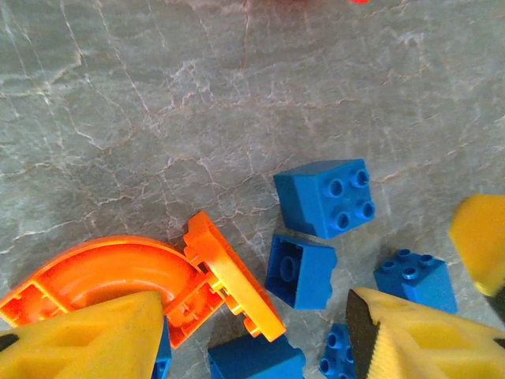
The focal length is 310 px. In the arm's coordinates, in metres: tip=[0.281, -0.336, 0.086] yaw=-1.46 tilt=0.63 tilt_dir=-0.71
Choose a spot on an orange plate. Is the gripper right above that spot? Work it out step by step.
Orange plate: at (233, 276)
Going straight down, the gripper lands at: (206, 269)
Offset right in the picture ≈ 0.011 m
Offset up in the picture ≈ -0.004 m
Picture right, in the arm's axes = (cos(yaw), sin(yaw)) = (cos(-1.46), sin(-1.46)) = (0.111, -0.994)
Picture up, in the arm's axes = (-sin(yaw), cos(yaw)) = (0.994, 0.111)
Move = offset right × picture right + offset up × picture up = 0.011 × (0.111, -0.994) + (-0.004) × (0.994, 0.111) = (-0.003, -0.011) m
Goal = tip + move = (0.281, -0.336) + (-0.003, -0.011) = (0.278, -0.347) m
Length of the move = √((-0.003)² + (-0.011)²) = 0.011 m
Lined up (within 0.02 m)? 0.011 < 0.02, so yes
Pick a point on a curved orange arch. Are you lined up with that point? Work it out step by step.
Curved orange arch: at (119, 276)
Going straight down, the gripper lands at: (206, 269)
Offset right in the picture ≈ -0.034 m
Offset up in the picture ≈ -0.003 m
Picture right, in the arm's axes = (cos(yaw), sin(yaw)) = (cos(-1.46), sin(-1.46)) = (0.111, -0.994)
Picture up, in the arm's axes = (-sin(yaw), cos(yaw)) = (0.994, 0.111)
Move = offset right × picture right + offset up × picture up = -0.034 × (0.111, -0.994) + (-0.003) × (0.994, 0.111) = (-0.007, 0.033) m
Goal = tip + move = (0.281, -0.336) + (-0.007, 0.033) = (0.274, -0.303) m
Length of the move = √((-0.007)² + 0.033²) = 0.034 m
Lined up (within 0.02 m)? 0.034 ≥ 0.02, so no
